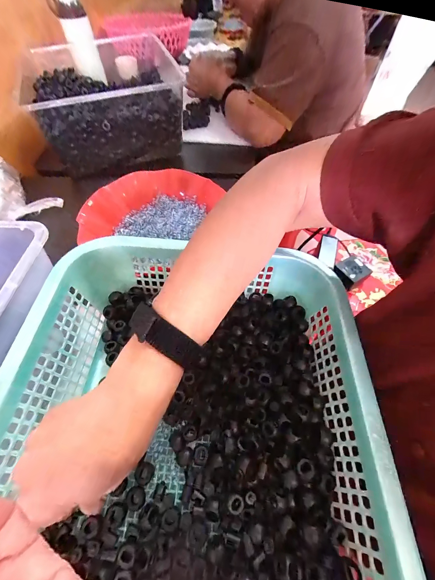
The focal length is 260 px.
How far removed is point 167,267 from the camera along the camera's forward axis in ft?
1.017

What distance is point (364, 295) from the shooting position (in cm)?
73.4

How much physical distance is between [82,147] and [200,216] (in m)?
0.300

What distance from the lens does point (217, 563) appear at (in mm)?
207

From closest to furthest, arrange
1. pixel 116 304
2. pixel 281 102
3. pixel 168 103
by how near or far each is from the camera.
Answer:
1. pixel 116 304
2. pixel 168 103
3. pixel 281 102

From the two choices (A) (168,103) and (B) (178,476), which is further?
(A) (168,103)

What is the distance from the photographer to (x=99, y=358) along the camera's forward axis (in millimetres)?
307

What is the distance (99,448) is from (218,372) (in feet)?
0.446

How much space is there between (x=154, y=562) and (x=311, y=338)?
242 millimetres

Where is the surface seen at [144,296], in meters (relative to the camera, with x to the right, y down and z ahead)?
(-0.094, 0.008, 0.333)

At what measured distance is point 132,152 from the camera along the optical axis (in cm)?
55.3

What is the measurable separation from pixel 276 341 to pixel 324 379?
0.203ft

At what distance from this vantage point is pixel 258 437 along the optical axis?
0.813 feet

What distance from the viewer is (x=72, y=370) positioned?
0.875ft

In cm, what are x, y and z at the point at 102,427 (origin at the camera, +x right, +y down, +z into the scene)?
(-7.7, 9.1, 17.3)

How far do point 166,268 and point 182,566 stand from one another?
0.272 meters

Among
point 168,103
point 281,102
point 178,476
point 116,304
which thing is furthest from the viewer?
point 281,102

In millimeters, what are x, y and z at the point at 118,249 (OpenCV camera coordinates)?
(-111, -46, 290)

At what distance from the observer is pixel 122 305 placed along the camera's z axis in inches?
12.62

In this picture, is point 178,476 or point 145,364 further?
point 178,476

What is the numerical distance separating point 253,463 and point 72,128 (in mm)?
604

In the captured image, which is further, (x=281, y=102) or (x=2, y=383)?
(x=281, y=102)

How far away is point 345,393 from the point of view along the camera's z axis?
0.228 meters
